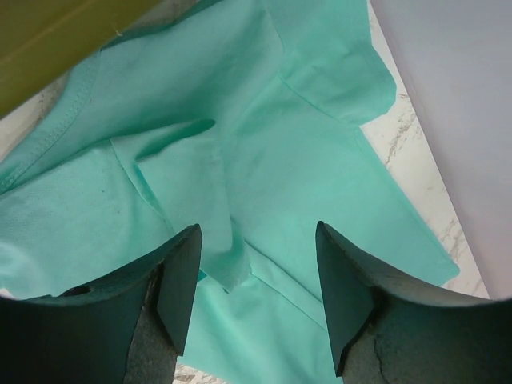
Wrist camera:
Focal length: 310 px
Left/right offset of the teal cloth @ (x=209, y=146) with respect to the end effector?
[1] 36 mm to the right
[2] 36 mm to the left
[2] 36 mm to the left
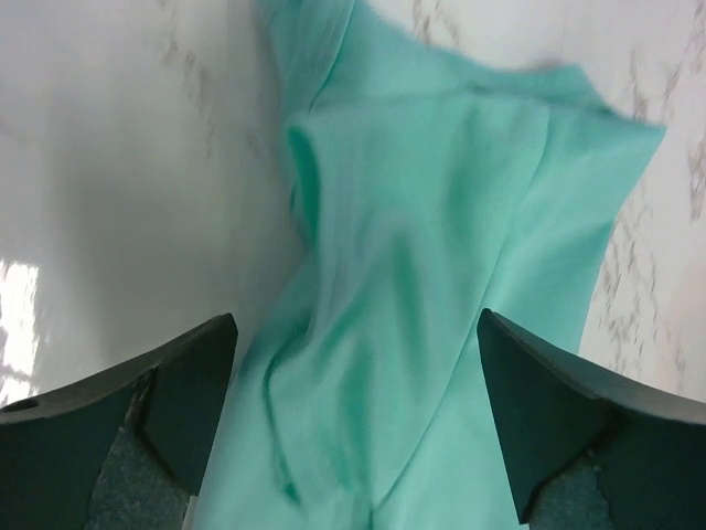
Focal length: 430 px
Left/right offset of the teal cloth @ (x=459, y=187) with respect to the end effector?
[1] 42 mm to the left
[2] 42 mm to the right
[2] 42 mm to the right
